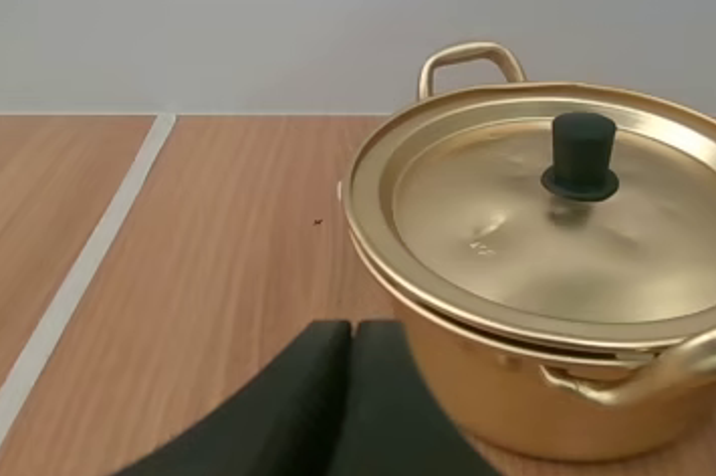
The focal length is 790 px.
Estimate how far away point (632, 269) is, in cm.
25.1
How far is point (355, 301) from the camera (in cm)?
34.6
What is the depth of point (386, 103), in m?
0.50
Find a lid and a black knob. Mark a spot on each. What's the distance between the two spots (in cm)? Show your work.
Lid: pixel (579, 216), depth ≈ 26.9 cm
Black knob: pixel (579, 176), depth ≈ 27.8 cm
Difference in the image plane ≈ 1.4 cm
Depth difference = 27.8 - 26.9 = 0.9 cm
Distance = √(difference in the image plane² + depth difference²) = √(1.4² + 0.9²) = 1.7 cm
